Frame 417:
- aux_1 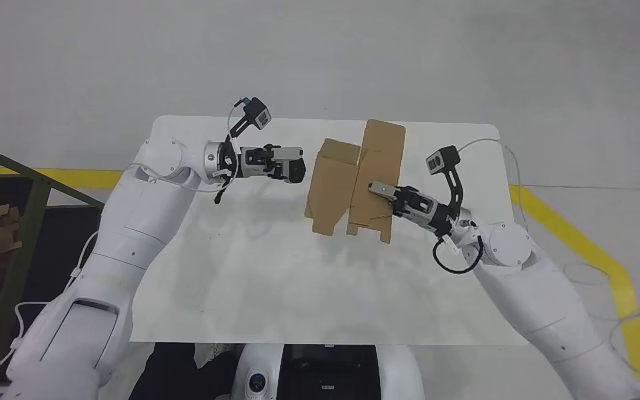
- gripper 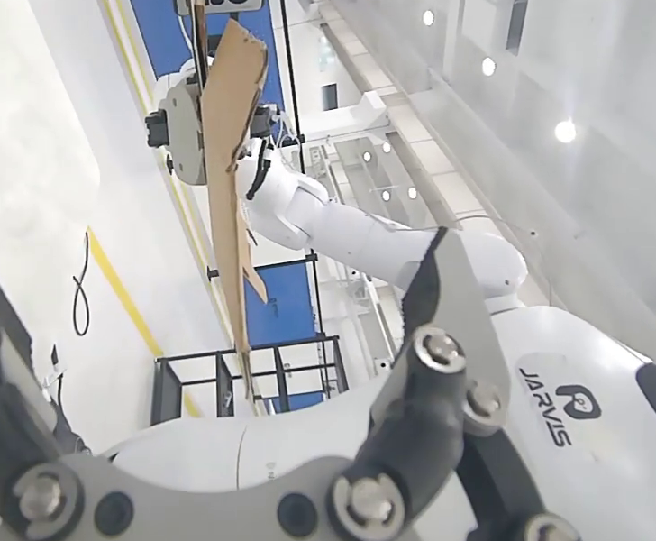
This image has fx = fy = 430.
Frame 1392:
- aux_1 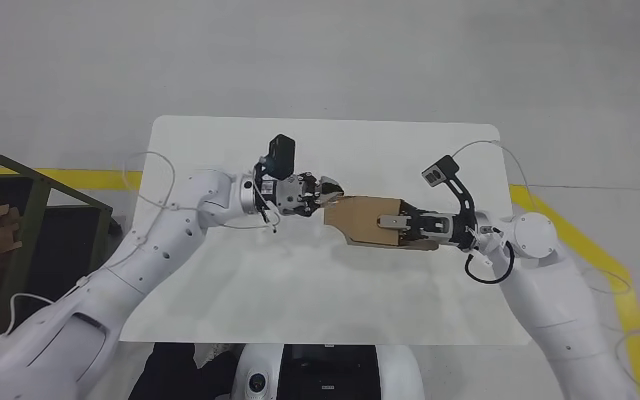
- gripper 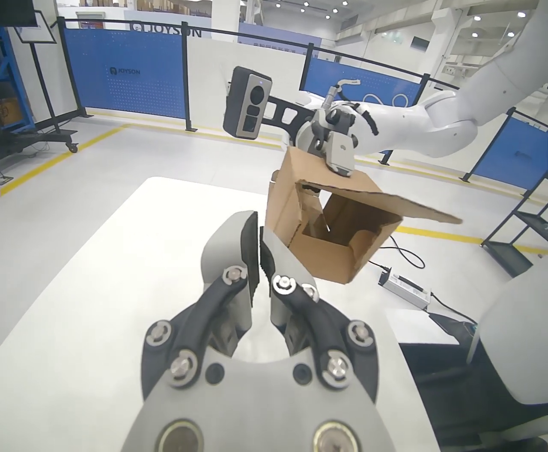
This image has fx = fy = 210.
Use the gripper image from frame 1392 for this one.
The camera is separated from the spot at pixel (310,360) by 0.2 feet.
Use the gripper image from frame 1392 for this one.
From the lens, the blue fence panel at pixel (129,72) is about 7.9 feet away.
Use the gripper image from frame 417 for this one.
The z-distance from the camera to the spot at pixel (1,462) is 0.2 feet.
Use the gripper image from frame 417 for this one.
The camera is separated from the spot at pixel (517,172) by 16.9 feet.
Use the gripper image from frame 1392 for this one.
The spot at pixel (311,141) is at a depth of 0.7 feet.
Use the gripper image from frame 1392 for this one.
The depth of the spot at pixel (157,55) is 7.5 feet.
